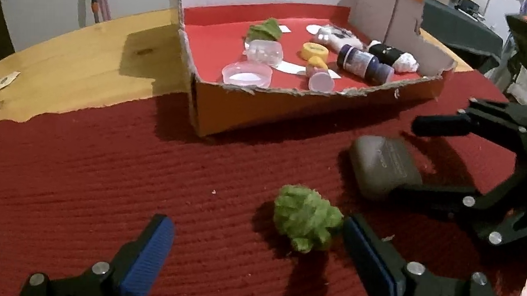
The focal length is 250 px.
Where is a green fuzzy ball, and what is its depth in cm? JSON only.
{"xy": [306, 223], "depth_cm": 10.7}
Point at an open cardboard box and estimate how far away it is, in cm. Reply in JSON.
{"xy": [216, 107], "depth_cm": 13.7}
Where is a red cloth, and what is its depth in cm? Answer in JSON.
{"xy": [72, 185], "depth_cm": 12.4}
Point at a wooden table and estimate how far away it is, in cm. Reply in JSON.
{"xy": [64, 70], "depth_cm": 21.3}
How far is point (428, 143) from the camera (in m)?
0.17
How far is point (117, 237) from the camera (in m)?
0.11
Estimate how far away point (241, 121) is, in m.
0.15
